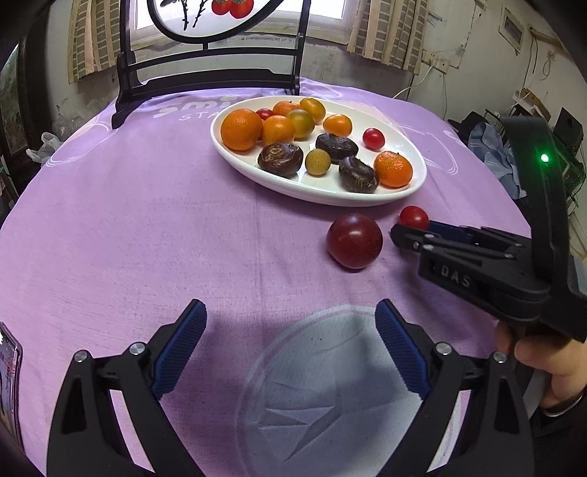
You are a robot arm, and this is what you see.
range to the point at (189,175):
20.6 cm
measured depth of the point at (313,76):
83.0 cm
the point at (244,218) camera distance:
18.0 cm
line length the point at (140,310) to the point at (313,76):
109.3 cm
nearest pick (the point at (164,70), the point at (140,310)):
The point at (140,310)
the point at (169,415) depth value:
8.7 cm
